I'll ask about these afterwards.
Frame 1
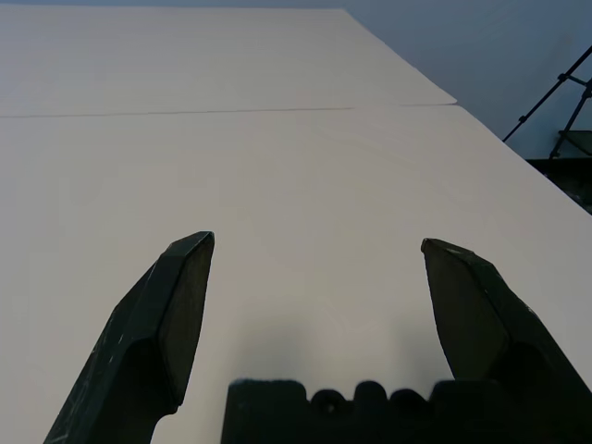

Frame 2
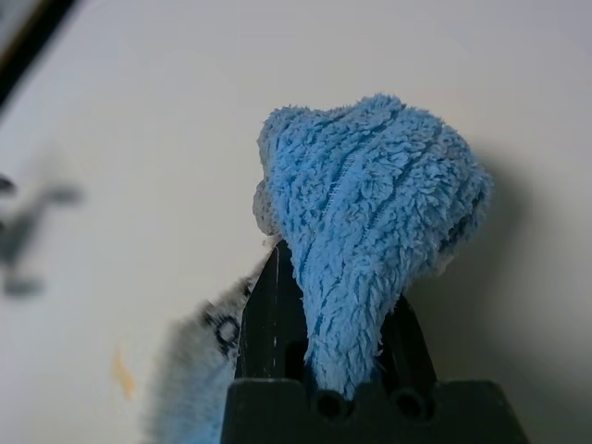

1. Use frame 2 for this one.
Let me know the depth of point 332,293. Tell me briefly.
Roughly 78 mm.
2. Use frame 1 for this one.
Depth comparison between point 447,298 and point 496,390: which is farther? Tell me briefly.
point 447,298
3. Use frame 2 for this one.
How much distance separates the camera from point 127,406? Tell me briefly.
The depth is 193 mm.
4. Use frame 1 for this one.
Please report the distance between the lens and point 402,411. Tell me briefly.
Looks like 61 mm.
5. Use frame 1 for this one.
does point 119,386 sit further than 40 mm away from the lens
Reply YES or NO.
YES
